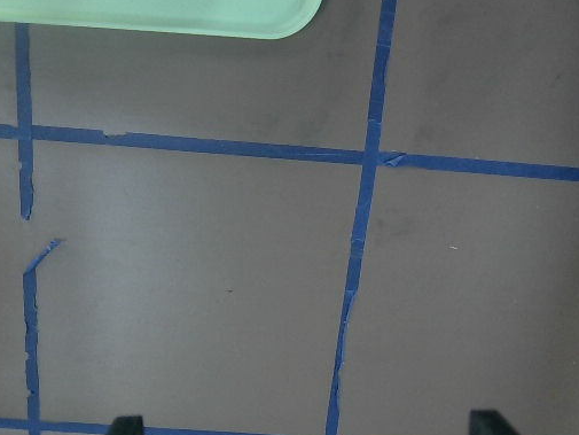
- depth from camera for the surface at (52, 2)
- Roughly 34cm
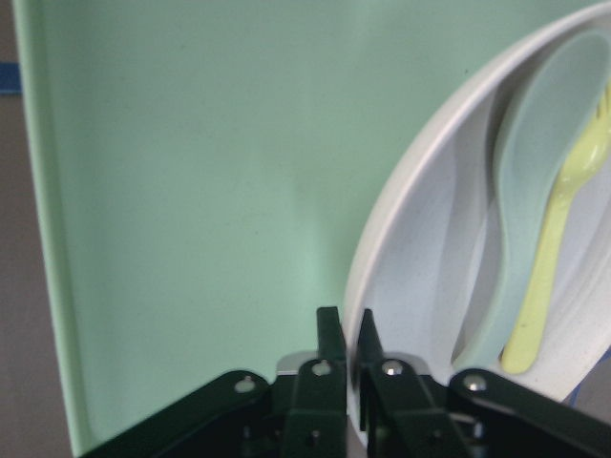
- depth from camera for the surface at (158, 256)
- Roughly 18cm
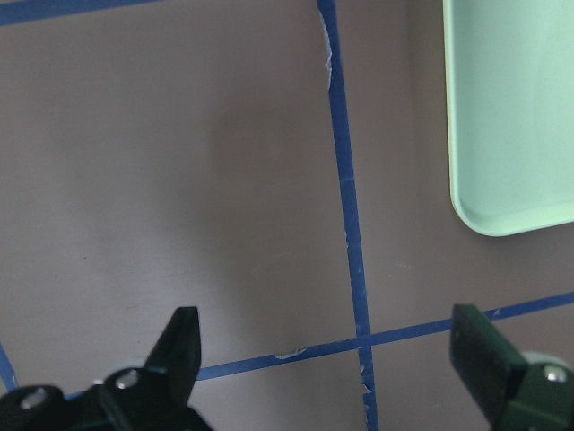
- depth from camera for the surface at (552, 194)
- Roughly 28cm
